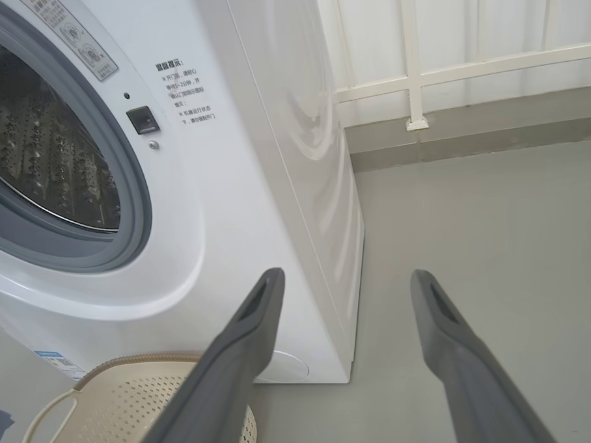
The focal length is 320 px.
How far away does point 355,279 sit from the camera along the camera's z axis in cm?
60.8

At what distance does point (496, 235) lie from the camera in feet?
2.131

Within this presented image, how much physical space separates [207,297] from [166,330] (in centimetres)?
11.8

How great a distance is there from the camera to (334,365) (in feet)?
1.478

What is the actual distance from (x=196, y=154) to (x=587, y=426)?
548 millimetres

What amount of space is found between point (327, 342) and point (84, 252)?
339 millimetres

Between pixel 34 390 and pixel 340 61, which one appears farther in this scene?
pixel 340 61

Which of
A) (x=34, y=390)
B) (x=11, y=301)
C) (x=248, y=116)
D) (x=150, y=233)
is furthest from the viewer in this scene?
(x=34, y=390)

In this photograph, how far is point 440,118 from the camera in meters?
1.067

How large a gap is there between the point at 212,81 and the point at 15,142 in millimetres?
442

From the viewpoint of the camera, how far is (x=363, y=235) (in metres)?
0.768

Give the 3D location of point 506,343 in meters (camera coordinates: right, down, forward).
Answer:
(0.331, 0.194, 0.462)

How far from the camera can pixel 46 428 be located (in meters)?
0.510

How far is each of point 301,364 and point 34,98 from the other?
0.591m

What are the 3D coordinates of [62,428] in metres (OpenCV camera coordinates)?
(-0.329, 0.294, 0.480)

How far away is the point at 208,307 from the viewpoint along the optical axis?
0.422 m

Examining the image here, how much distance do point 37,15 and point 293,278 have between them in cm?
30.7

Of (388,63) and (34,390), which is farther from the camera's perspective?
(388,63)

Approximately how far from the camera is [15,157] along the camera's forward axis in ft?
1.673

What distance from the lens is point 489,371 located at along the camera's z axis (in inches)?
2.50

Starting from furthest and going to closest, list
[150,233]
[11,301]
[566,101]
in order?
[566,101]
[11,301]
[150,233]

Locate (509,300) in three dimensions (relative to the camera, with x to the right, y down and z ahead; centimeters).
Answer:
(37.7, 14.0, 51.9)

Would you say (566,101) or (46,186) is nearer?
(46,186)
